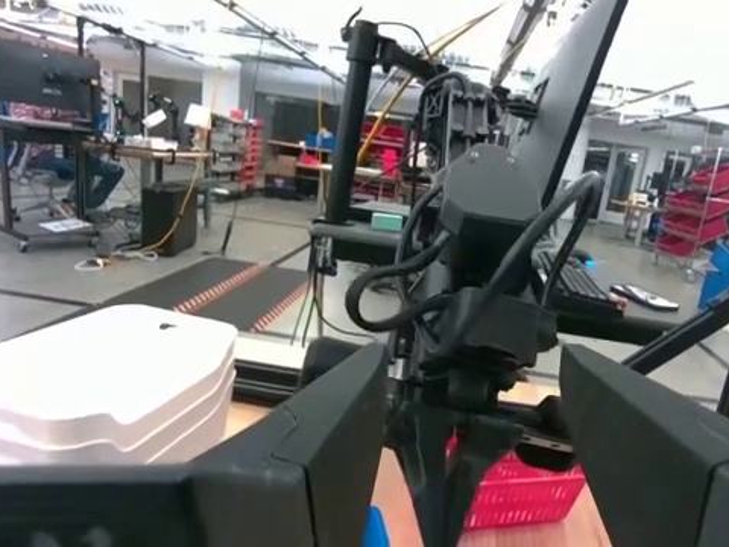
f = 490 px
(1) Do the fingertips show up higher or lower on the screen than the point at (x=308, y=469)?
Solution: In the image, the fingertips appear higher than the point at (x=308, y=469).
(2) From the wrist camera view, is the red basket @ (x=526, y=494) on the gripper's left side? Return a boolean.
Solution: false
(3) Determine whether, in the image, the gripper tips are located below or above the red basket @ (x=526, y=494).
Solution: In the image, the gripper tips are above the red basket @ (x=526, y=494).
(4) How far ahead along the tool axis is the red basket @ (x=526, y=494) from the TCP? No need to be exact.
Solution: Still 24 centimetres.
